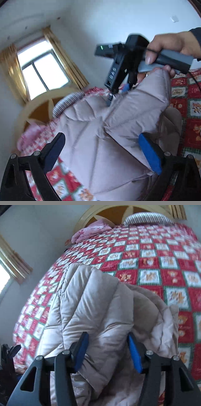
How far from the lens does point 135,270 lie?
1.166 ft

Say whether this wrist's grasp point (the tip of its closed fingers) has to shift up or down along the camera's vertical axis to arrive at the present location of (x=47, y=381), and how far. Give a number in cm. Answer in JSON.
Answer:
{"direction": "down", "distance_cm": 1.8}

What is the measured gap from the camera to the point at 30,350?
36.8 centimetres

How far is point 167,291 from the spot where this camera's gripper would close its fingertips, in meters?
0.254

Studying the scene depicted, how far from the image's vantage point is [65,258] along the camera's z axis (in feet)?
2.941

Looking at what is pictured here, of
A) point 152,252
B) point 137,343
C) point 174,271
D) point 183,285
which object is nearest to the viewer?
point 137,343

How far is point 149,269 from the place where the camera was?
1.070 feet

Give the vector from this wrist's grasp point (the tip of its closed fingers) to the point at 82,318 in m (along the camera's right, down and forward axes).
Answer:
(-0.033, -0.026, 0.001)

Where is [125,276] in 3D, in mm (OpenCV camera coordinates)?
(100, -118, 358)

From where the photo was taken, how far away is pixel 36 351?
13.45 inches

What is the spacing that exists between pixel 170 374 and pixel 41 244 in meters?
2.330

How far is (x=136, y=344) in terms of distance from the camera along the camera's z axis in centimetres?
8.5

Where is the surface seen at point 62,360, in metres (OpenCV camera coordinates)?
(-0.031, 0.043, 0.061)

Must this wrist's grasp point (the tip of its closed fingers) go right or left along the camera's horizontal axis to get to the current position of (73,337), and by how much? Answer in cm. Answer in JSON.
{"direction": "left", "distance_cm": 4.6}

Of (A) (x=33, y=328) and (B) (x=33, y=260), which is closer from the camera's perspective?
(A) (x=33, y=328)

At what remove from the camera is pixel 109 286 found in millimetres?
135

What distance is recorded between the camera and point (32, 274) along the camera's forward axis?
1.383 metres

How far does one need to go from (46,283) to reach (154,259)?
2.715ft

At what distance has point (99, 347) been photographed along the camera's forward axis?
10.9 centimetres

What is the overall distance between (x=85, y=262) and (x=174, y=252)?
55.9 cm

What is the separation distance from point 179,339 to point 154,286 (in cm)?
18.7

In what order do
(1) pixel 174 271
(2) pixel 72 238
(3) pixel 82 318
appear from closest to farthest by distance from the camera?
(3) pixel 82 318
(1) pixel 174 271
(2) pixel 72 238

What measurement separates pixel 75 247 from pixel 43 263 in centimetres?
98.9

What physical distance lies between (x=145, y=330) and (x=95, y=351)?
85 millimetres

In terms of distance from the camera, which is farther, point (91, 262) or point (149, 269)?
point (91, 262)

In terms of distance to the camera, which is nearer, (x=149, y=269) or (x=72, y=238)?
(x=149, y=269)

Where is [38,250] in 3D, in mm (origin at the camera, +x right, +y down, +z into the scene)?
(-1278, -1134, 1398)
